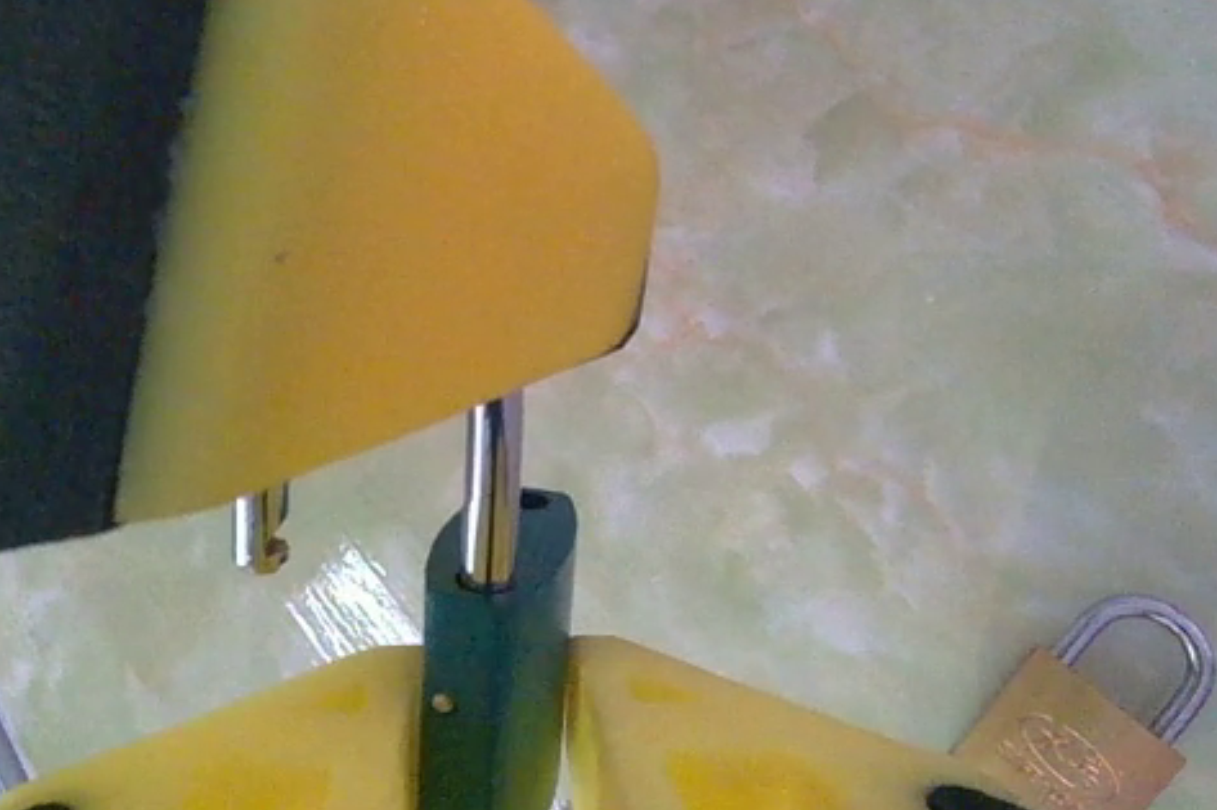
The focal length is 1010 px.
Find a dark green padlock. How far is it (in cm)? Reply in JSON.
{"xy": [497, 636], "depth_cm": 8.0}
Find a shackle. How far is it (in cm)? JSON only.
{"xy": [492, 482], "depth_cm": 7.6}
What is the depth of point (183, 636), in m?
0.238
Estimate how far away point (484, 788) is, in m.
0.082
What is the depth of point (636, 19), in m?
0.229
